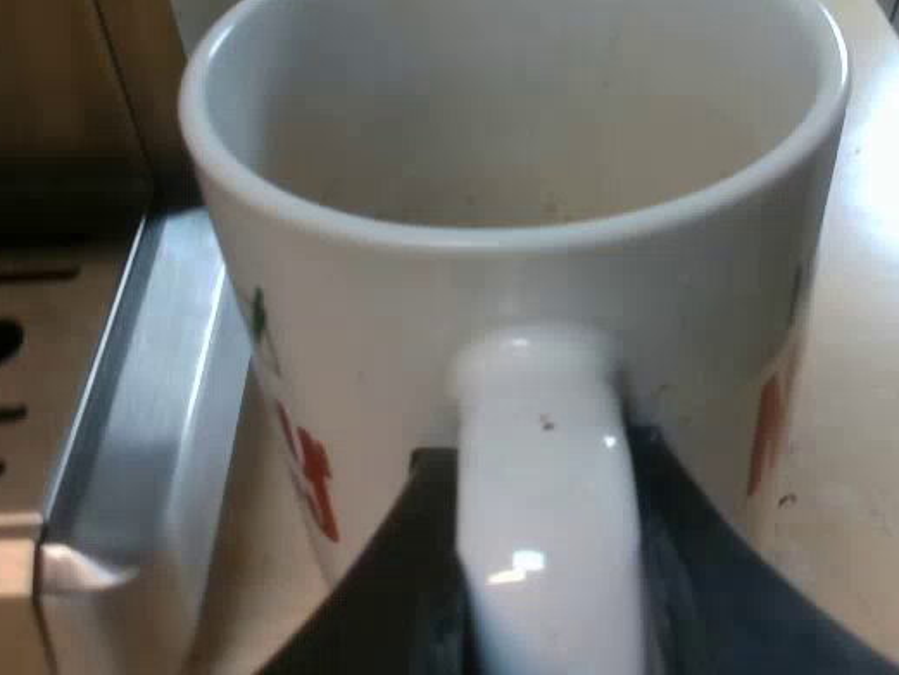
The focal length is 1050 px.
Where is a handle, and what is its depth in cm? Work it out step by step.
Location: (549, 511)
Edge pixels: (460, 504), (634, 498)
Size in pixels = √((634 - 460)² + (504 - 498)²) = 174 px
Physical size ≈ 1.6 cm
Depth = focal length · physical size / size in pixels = 1050 · 1.6 / 174 = 9.7 cm
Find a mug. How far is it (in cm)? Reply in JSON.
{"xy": [515, 161], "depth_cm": 18.5}
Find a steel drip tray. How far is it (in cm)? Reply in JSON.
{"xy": [104, 347], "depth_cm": 27.3}
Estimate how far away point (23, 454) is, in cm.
24.6
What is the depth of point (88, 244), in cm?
30.3
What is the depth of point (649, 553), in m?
0.091
